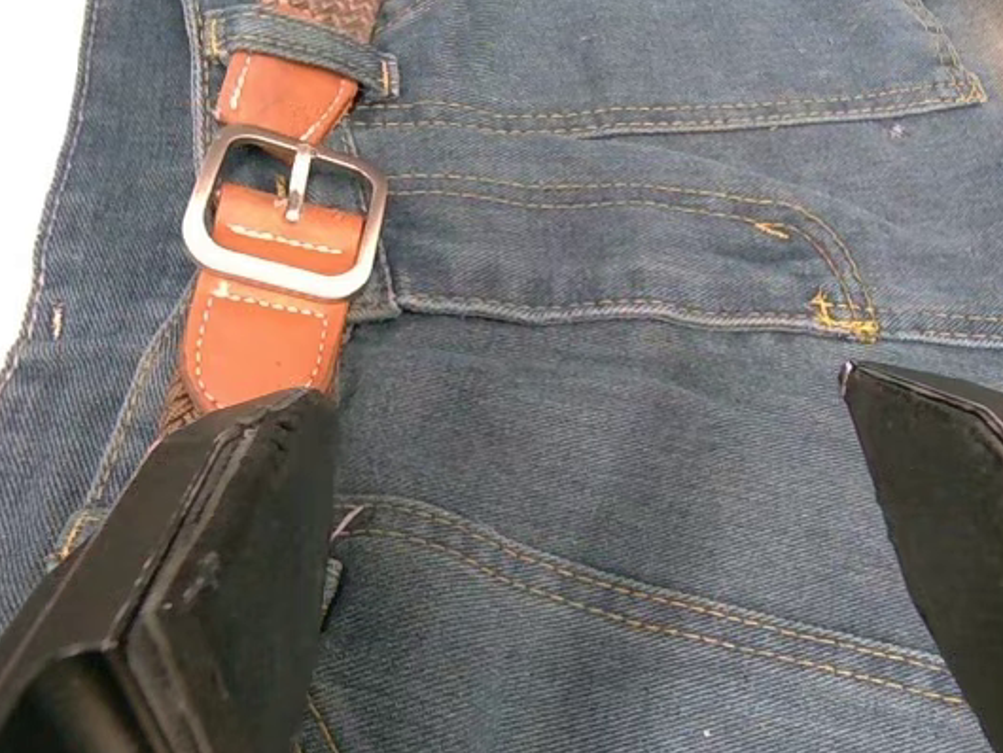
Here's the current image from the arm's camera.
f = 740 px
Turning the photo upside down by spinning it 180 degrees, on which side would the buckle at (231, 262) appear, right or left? Right.
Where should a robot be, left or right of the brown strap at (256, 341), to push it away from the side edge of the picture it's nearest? Left.
